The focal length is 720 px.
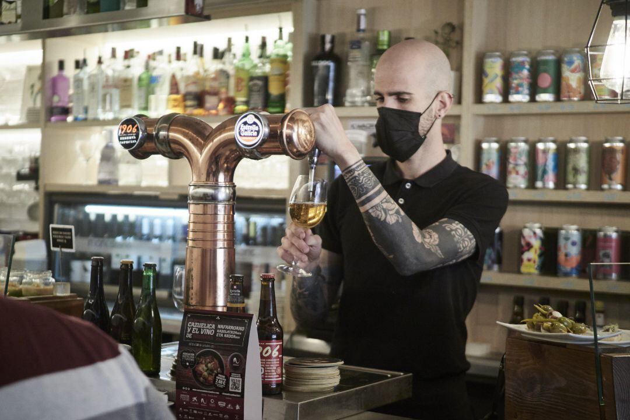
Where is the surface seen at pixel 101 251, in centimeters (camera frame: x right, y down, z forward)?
(-119, 23, 402)

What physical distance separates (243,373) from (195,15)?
1.26 meters

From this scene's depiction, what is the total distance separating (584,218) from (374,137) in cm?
95

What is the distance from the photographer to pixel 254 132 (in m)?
1.19

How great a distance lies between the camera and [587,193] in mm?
2779

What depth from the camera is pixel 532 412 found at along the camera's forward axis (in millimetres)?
1480

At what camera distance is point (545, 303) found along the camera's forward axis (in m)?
2.93

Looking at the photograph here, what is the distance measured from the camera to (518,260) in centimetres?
307

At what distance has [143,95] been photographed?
382 centimetres

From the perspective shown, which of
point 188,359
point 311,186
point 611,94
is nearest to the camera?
point 188,359

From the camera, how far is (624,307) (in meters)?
1.32

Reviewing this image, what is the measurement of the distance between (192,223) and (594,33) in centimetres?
224

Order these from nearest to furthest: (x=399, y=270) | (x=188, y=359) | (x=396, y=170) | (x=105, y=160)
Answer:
1. (x=188, y=359)
2. (x=399, y=270)
3. (x=396, y=170)
4. (x=105, y=160)

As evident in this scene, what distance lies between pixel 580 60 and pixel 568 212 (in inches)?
24.3

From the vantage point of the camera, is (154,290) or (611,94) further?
(611,94)

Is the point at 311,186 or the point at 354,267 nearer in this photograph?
the point at 311,186

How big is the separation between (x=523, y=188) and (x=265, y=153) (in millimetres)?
1908

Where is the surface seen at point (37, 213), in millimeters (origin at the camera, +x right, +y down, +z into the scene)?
(-1683, 23, 4375)

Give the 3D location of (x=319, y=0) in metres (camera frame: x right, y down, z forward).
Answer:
(0.02, -1.00, 3.46)

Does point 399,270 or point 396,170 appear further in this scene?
point 396,170

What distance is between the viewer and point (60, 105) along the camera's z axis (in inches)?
161

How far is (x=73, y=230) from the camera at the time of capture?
6.51ft

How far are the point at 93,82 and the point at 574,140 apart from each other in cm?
256
